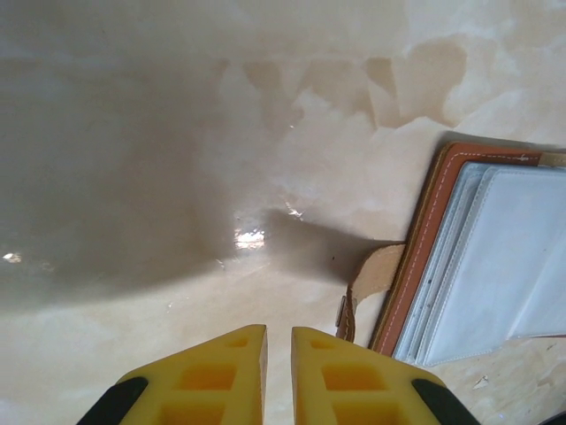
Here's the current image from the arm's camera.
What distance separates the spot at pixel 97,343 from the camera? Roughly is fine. 4 in from the camera.
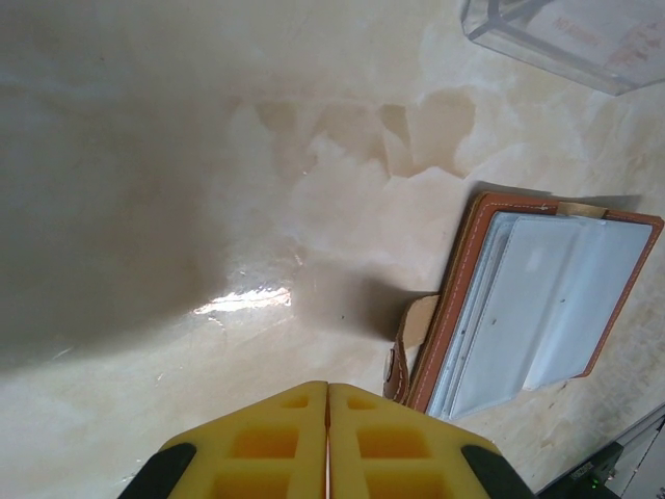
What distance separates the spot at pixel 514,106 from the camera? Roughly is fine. 6 in from the camera.
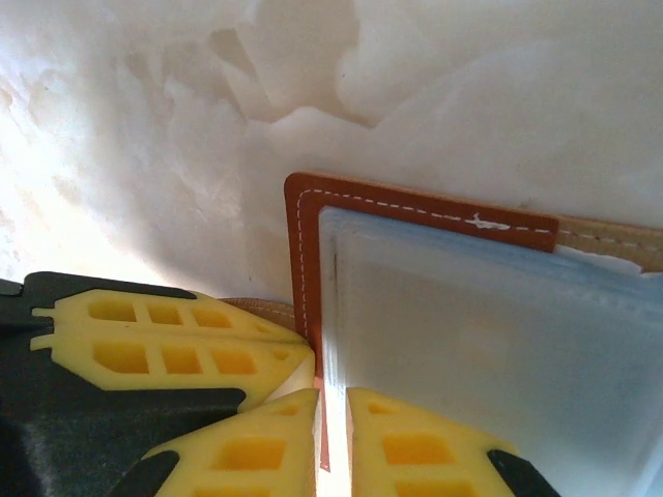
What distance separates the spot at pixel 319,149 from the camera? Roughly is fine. 4 in from the camera.
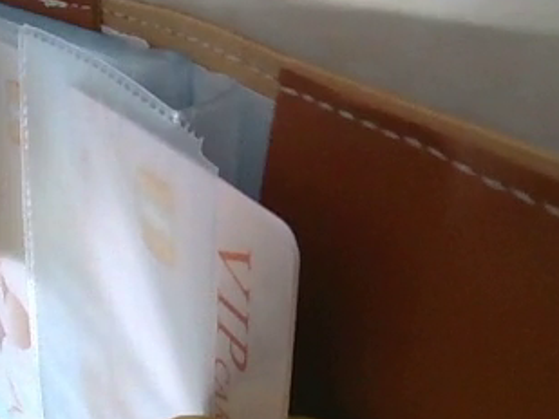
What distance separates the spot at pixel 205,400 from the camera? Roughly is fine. 4 in from the camera.
